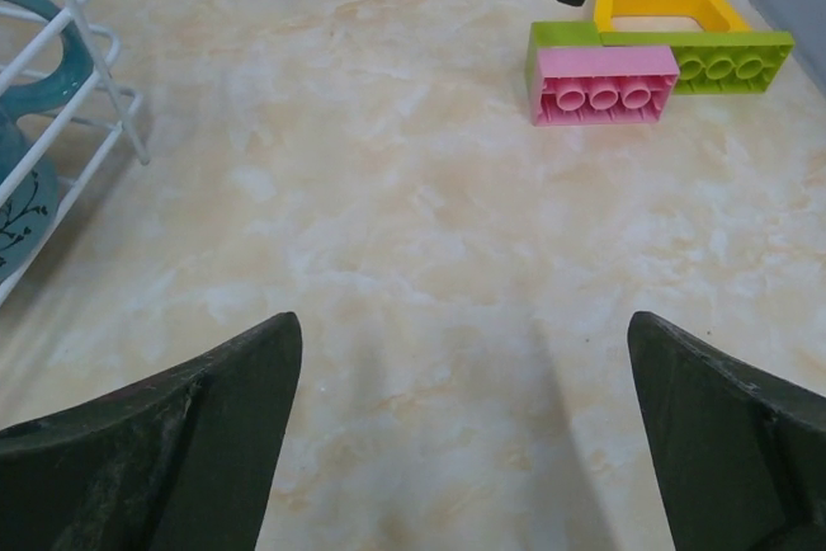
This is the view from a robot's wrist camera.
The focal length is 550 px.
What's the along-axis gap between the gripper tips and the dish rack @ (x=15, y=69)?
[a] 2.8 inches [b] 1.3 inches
[a]
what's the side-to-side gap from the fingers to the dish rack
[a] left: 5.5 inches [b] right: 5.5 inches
[a]
